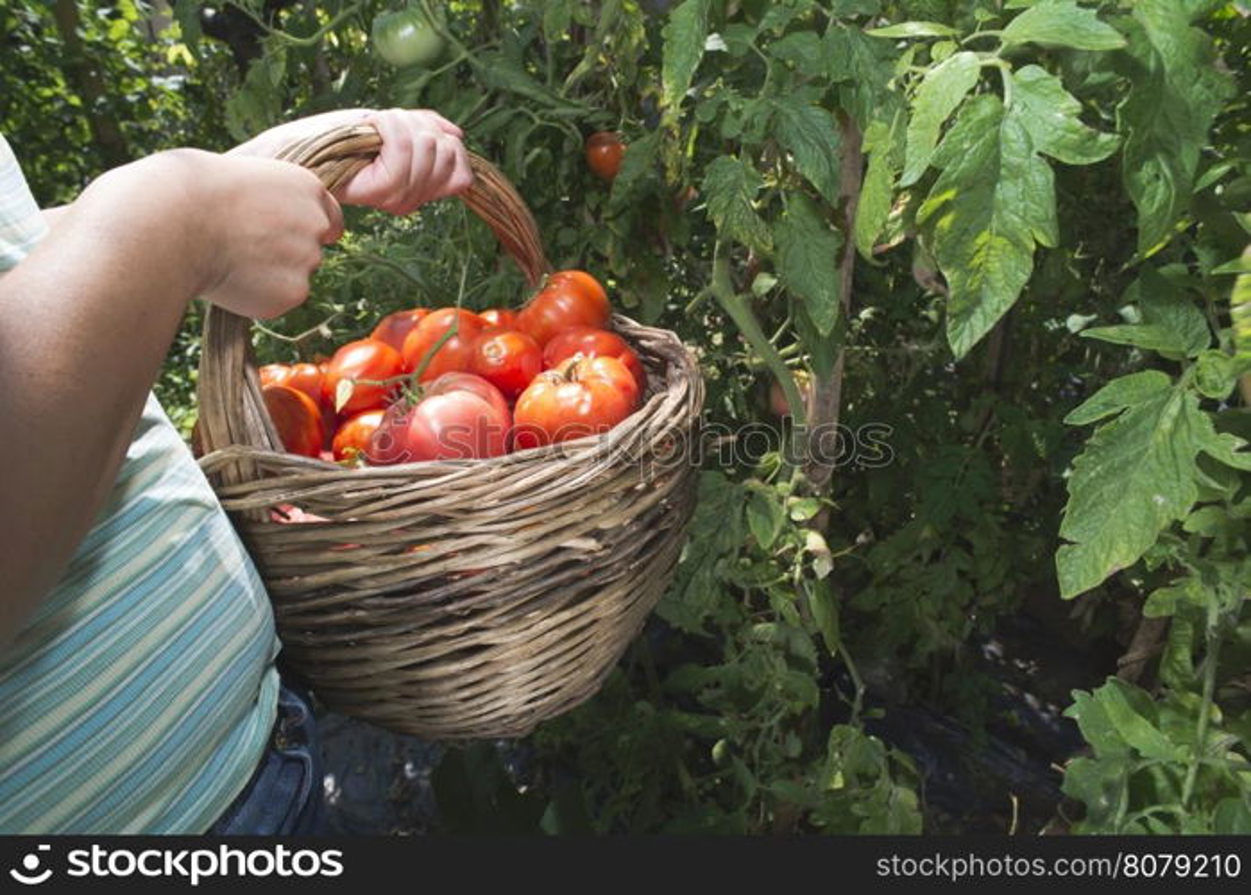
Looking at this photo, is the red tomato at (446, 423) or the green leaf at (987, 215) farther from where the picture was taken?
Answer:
The red tomato
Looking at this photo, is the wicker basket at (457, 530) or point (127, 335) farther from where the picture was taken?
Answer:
The wicker basket at (457, 530)
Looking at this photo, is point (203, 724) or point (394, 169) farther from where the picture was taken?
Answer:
Point (394, 169)
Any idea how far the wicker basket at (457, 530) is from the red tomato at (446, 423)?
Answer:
About 12.8 cm
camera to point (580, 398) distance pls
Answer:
About 90.4 cm
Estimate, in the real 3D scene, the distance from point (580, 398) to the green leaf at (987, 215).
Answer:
About 32.7 cm
